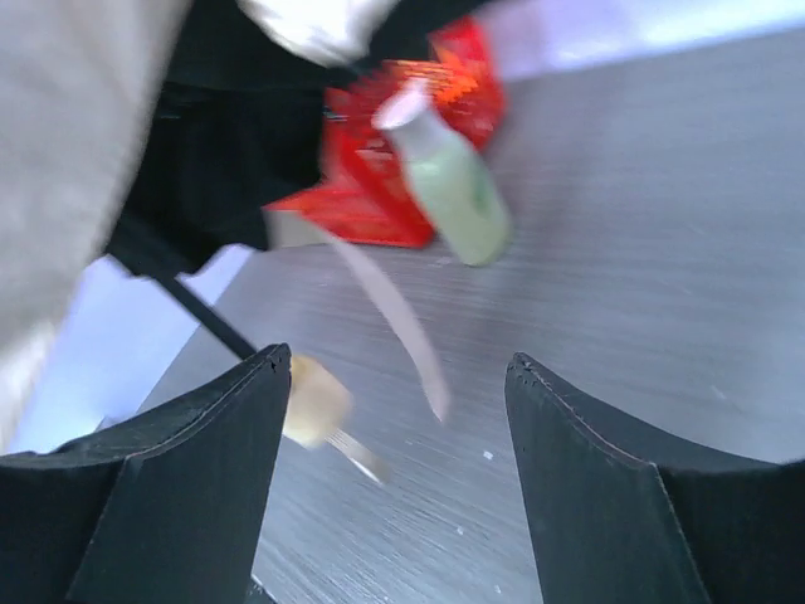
**hey, could you tell me where the pale green squeeze bottle is compared to the gripper's fingertips? i'd like x, y, z in m, with the camera's axes being x forward, y left, z up.**
(0.307, -0.048, 0.122)

